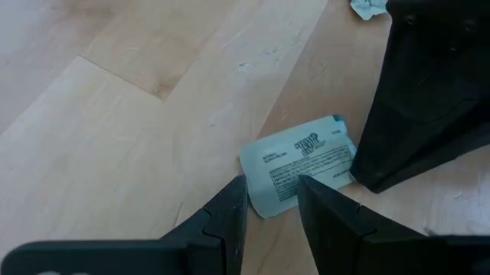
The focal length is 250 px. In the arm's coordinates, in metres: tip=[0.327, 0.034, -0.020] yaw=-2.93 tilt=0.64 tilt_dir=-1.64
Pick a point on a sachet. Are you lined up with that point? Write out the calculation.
Sachet: pixel (302, 162)
Where the gripper would land, going straight down: (269, 182)
Gap right in the picture ≈ 0.013 m
Gap up in the picture ≈ 0.008 m
Picture right, in the arm's axes = (cos(yaw), sin(yaw)) = (cos(-2.93), sin(-2.93)) = (-0.978, -0.210)
Picture up, in the arm's axes = (-sin(yaw), cos(yaw)) = (0.210, -0.978)
Move = gap right × picture right + gap up × picture up = 0.013 × (-0.978, -0.210) + 0.008 × (0.210, -0.978) = (-0.011, -0.011) m
New position = tip + move = (0.327, 0.034) + (-0.011, -0.011) = (0.316, 0.023) m
Length of the move = √((-0.011)² + (-0.011)²) = 0.016 m
Lined up (within 0.02 m)? 0.016 < 0.02, so yes
